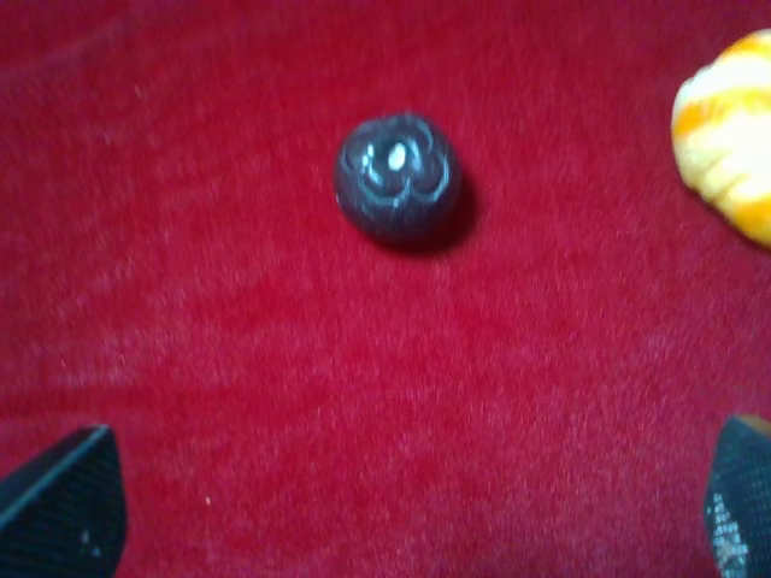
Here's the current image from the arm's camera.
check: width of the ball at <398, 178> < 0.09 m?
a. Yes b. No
a. Yes
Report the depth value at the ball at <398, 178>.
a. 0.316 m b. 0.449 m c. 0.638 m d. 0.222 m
a. 0.316 m
